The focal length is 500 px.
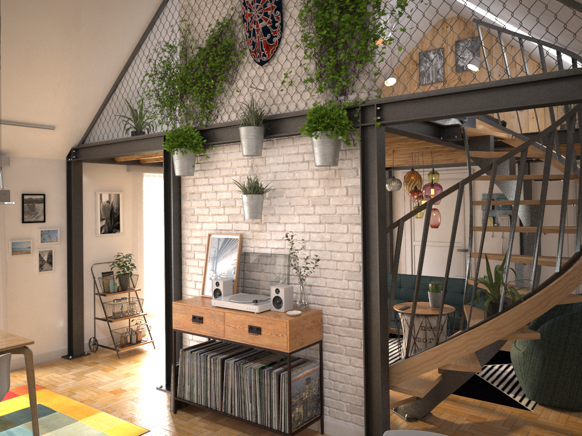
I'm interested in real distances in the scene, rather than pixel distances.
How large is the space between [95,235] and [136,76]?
223 centimetres

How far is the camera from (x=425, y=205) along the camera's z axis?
364 centimetres

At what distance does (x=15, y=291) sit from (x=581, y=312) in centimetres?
566

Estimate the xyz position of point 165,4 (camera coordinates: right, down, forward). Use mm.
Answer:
(-1266, -1945, 5086)

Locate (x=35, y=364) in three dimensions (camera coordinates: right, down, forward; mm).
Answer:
(-2924, 1920, 5764)

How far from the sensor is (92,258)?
6378 millimetres

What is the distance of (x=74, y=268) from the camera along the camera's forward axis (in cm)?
599

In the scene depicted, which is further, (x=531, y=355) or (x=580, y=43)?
(x=531, y=355)

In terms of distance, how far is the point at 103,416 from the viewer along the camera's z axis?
4.24m

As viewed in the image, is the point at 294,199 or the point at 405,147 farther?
the point at 405,147

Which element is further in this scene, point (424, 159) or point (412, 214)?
point (424, 159)

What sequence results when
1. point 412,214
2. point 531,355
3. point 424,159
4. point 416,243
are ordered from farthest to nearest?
point 416,243 > point 424,159 > point 531,355 > point 412,214

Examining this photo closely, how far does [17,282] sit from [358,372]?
4.05 metres

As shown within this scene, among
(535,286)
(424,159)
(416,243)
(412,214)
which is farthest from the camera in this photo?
(416,243)

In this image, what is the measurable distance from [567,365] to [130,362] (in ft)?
14.6

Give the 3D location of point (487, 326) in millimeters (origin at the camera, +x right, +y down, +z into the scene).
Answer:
(1336, 880, 3417)

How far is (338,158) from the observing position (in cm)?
371

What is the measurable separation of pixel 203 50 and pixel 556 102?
3057mm

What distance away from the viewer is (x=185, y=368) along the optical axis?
4.27 metres

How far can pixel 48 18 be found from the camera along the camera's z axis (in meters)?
4.58

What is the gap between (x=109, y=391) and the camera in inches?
192

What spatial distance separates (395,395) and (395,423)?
0.21 metres

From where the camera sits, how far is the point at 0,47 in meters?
4.56
